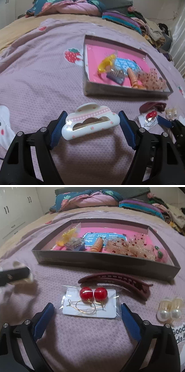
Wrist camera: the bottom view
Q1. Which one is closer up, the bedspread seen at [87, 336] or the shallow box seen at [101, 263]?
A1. The bedspread

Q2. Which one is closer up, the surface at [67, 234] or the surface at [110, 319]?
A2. The surface at [110, 319]

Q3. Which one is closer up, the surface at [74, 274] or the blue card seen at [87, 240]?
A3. The surface at [74, 274]

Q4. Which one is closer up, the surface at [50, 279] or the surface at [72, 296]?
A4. The surface at [72, 296]

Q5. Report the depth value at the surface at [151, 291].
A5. Around 11.5 centimeters

